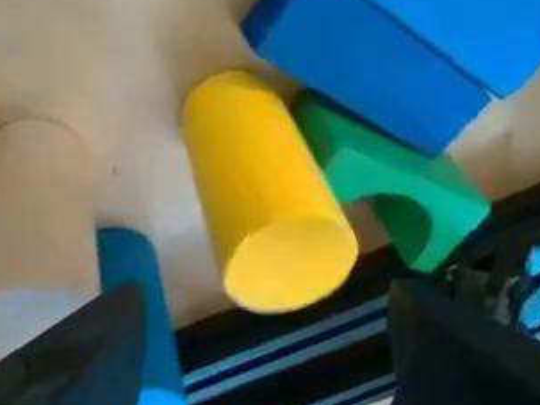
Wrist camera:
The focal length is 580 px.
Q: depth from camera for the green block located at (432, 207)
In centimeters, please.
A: approx. 17.1 centimeters
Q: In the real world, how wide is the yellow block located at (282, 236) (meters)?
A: approx. 0.029 meters
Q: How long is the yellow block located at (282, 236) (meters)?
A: approx. 0.063 meters
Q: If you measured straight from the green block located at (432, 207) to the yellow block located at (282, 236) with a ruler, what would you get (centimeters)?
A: approx. 6.8 centimeters
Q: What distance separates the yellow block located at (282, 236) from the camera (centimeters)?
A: approx. 12.5 centimeters
